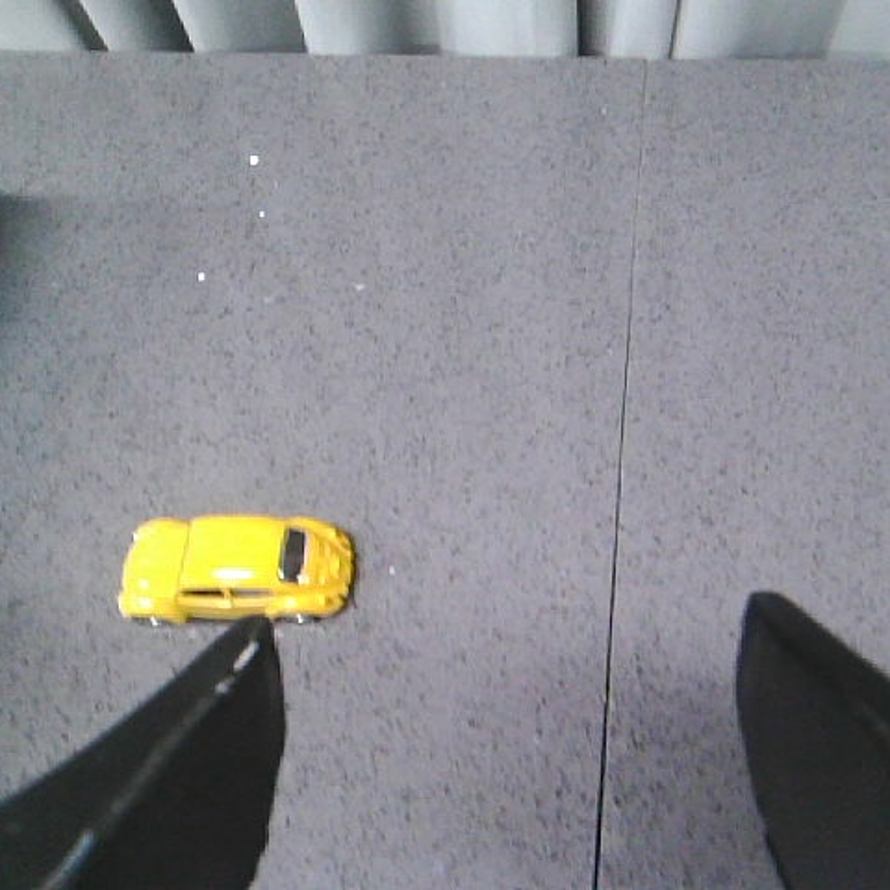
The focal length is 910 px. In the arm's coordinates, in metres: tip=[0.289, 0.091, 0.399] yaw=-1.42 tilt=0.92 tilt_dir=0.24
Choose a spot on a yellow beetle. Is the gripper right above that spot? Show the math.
Yellow beetle: pixel (238, 570)
Spot straight below the gripper: (620, 888)
Error right in the picture ≈ -0.154 m
Error up in the picture ≈ 0.125 m
Picture right, in the arm's axes = (cos(yaw), sin(yaw)) = (cos(-1.42), sin(-1.42)) = (0.150, -0.989)
Picture up, in the arm's axes = (-sin(yaw), cos(yaw)) = (0.989, 0.150)
Move = error right × picture right + error up × picture up = -0.154 × (0.150, -0.989) + 0.125 × (0.989, 0.150) = (0.101, 0.171) m
New position = tip + move = (0.289, 0.091) + (0.101, 0.171) = (0.390, 0.262) m
Distance to move = √(0.101² + 0.171²) = 0.199 m
Lined up (within 0.02 m)? 0.199 ≥ 0.02, so no
